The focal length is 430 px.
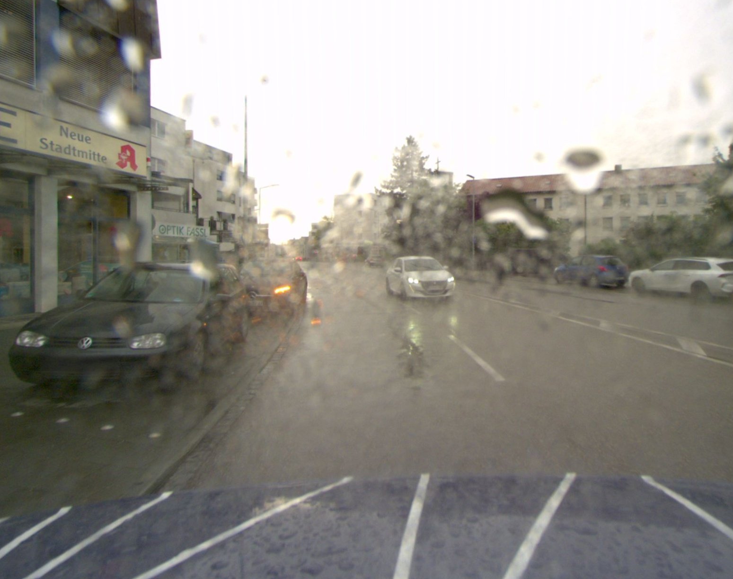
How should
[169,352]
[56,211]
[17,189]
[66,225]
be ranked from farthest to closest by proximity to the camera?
[66,225]
[17,189]
[56,211]
[169,352]

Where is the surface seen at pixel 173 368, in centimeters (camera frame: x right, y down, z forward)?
(-204, 85, 517)

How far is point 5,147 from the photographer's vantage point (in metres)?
9.54

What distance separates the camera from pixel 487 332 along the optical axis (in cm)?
819

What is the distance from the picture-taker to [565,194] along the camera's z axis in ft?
159

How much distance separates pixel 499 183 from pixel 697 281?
43277 mm

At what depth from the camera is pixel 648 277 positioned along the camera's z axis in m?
15.6

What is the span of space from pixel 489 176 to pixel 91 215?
53597 mm

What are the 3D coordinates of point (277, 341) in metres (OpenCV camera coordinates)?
(-1.65, 0.99, 8.90)

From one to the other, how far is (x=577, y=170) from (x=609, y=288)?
134 ft

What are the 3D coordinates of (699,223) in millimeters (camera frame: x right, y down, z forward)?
(23743, -4565, 27215)

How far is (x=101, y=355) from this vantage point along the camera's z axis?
4874mm

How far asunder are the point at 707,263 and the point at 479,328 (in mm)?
10765

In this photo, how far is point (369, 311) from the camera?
1255 cm

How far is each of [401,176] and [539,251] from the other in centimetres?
2889

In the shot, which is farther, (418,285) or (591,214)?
(591,214)

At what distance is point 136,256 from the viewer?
1277 centimetres

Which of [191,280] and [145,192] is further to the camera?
[145,192]

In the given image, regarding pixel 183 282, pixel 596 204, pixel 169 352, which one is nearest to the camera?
pixel 169 352

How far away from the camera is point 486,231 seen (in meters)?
37.5

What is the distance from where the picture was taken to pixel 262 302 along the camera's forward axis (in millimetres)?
10881

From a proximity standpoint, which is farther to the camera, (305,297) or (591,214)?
(591,214)

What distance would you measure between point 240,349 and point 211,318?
1872 mm
